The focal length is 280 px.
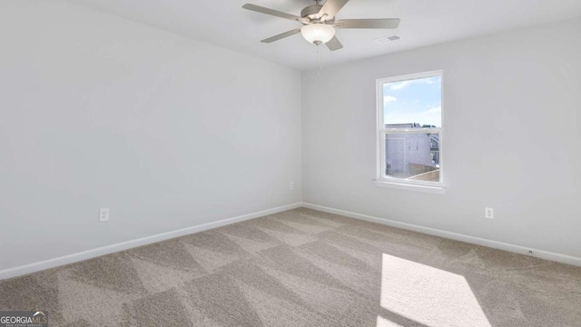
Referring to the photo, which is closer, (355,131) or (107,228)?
(107,228)

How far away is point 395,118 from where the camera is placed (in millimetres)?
3906

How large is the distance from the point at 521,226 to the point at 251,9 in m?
3.35

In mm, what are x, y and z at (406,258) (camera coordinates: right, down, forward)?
(1153, 945, 2814)

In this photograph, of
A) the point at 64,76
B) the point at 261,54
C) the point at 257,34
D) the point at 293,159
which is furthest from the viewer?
the point at 293,159

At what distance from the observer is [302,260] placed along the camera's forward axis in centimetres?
276

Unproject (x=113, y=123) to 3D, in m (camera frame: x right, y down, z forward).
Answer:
(-1.77, -0.40, 2.83)

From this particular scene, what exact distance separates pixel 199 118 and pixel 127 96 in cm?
82

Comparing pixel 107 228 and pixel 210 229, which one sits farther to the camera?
pixel 210 229

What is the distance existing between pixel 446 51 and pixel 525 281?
99.2 inches

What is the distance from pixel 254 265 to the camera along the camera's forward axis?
8.63 ft

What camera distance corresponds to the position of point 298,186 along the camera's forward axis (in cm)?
496

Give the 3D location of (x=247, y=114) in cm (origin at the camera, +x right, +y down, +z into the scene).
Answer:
(-62, -70, 406)

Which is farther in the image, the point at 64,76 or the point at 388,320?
the point at 64,76

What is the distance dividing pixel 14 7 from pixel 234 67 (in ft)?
7.05

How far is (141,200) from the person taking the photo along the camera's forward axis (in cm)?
306

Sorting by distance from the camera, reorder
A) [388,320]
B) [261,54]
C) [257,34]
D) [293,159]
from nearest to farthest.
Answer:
[388,320] → [257,34] → [261,54] → [293,159]

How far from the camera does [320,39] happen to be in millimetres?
2359

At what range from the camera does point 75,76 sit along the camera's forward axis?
102 inches

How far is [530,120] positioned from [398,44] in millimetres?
1619

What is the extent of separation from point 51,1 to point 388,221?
171 inches

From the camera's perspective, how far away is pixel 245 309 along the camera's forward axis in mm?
1934

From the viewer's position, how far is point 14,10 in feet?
7.52
